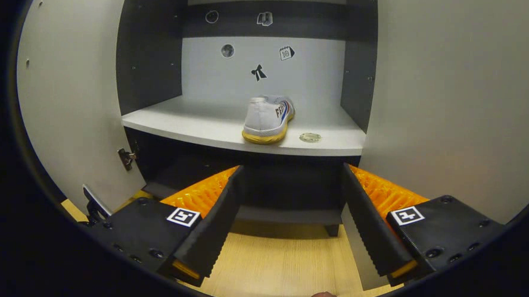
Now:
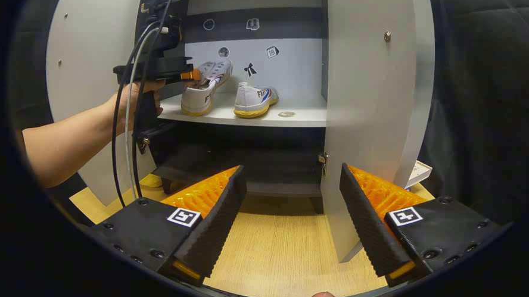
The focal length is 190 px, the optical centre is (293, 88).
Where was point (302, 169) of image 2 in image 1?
[320, 193]
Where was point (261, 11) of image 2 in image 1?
[275, 4]
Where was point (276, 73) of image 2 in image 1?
[290, 79]
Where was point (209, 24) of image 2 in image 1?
[212, 16]
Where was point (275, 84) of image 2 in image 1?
[289, 93]
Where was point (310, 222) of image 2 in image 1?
[323, 245]
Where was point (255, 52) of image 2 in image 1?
[266, 52]
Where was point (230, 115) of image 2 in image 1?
[238, 138]
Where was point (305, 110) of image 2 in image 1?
[329, 130]
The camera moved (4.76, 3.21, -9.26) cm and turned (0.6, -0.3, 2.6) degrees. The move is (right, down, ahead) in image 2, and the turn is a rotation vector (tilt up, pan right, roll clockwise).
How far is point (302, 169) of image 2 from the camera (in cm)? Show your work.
In image 1: (320, 193)
Lens distortion: too large to triangulate
Depth by eye ≈ 45.3 cm
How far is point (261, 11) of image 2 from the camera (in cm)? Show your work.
In image 1: (275, 4)
Lens distortion: too large to triangulate
Depth by eye ≈ 58.2 cm
